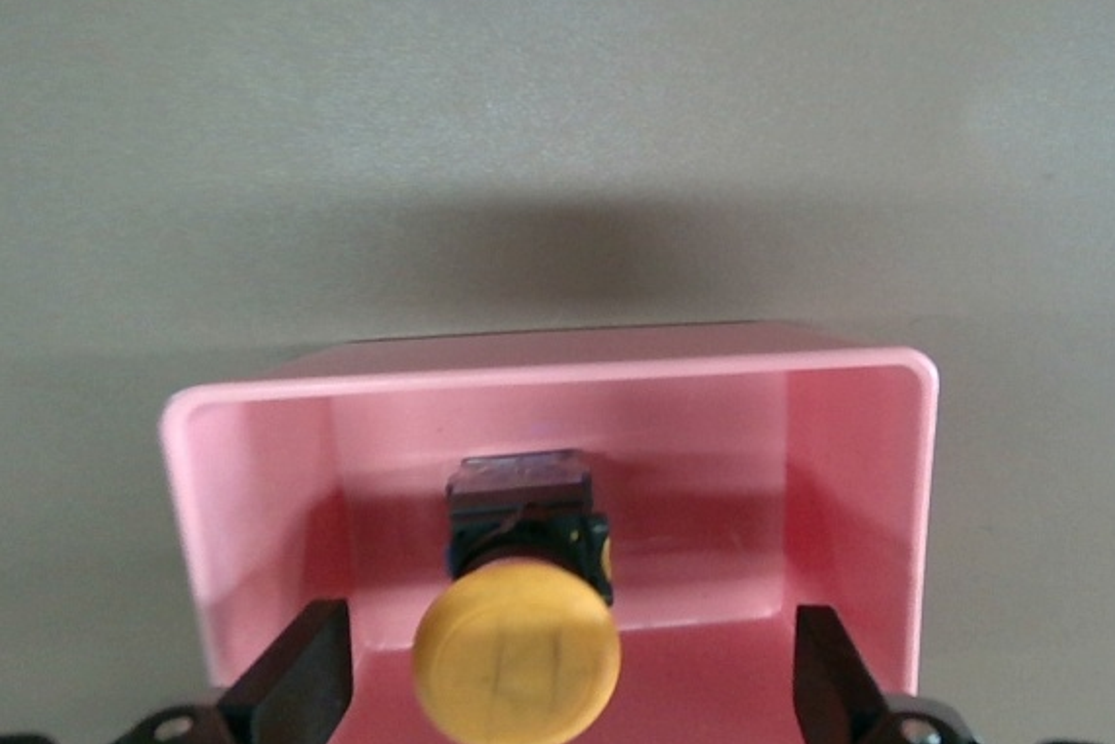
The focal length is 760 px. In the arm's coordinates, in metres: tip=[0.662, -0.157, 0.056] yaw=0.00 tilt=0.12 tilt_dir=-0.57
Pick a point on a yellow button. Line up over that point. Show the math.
Yellow button: pixel (518, 647)
Going straight down, the gripper lands at: (580, 623)
Error right in the picture ≈ -0.012 m
Error up in the picture ≈ 0.011 m (measured parallel to the ground, though from here the point appears below the landing spot)
Picture right, in the arm's axes = (cos(yaw), sin(yaw)) = (cos(0.00), sin(0.00)) = (1.000, 0.000)
Picture up, in the arm's axes = (-sin(yaw), cos(yaw)) = (0.000, 1.000)
Move = error right * picture right + error up * picture up = -0.012 * (1.000, 0.000) + 0.011 * (0.000, 1.000) = (-0.012, 0.011) m
New position = tip + move = (0.662, -0.157) + (-0.012, 0.011) = (0.650, -0.146) m
Distance to move = sqrt((-0.012)^2 + 0.011^2) = 0.016 m
Lined up before moving (within 0.02 m)? 0.016 < 0.02, so yes
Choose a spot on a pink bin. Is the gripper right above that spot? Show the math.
Pink bin: pixel (762, 452)
Going straight down, the gripper lands at: (580, 623)
Error right in the picture ≈ 0.056 m
Error up in the picture ≈ 0.019 m
Picture right, in the arm's axes = (cos(yaw), sin(yaw)) = (cos(0.00), sin(0.00)) = (1.000, 0.000)
Picture up, in the arm's axes = (-sin(yaw), cos(yaw)) = (0.000, 1.000)
Move = error right * picture right + error up * picture up = 0.056 * (1.000, 0.000) + 0.019 * (0.000, 1.000) = (0.056, 0.019) m
New position = tip + move = (0.662, -0.157) + (0.056, 0.019) = (0.718, -0.138) m
Distance to move = sqrt(0.056^2 + 0.019^2) = 0.059 m
Lined up (within 0.02 m)? 0.059 >= 0.02, so no
